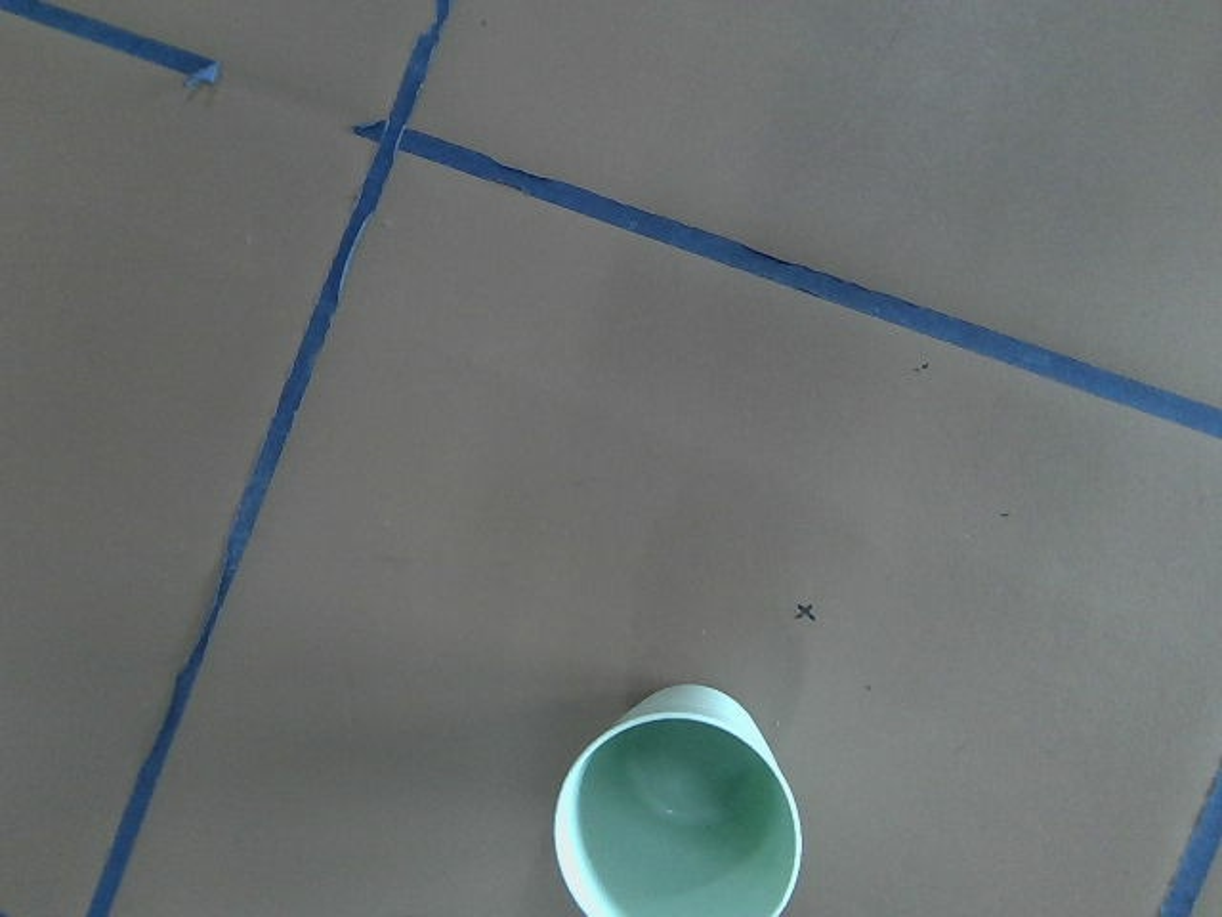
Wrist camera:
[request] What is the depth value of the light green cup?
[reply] 13.7 in
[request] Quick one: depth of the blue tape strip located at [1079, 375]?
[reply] 13.2 in
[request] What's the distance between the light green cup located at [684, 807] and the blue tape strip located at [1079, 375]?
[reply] 8.9 in
